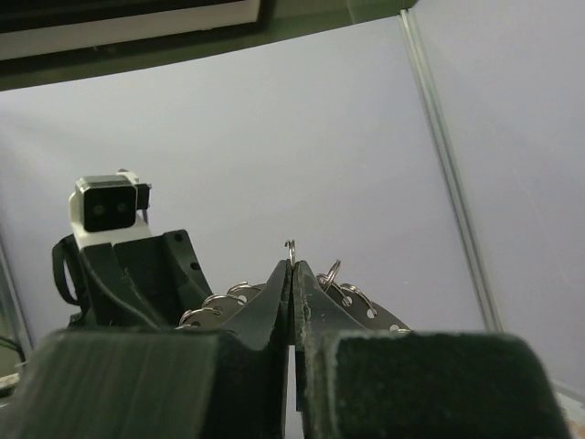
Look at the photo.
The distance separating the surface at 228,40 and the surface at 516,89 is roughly 254.7 cm.
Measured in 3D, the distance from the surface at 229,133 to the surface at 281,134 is 12.2 cm.
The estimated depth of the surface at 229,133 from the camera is 82.5 cm.
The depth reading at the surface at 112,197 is 28.6 cm.
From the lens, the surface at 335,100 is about 87.9 cm away.
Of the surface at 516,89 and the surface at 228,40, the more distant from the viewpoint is the surface at 228,40.
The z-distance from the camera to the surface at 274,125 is 84.6 cm.
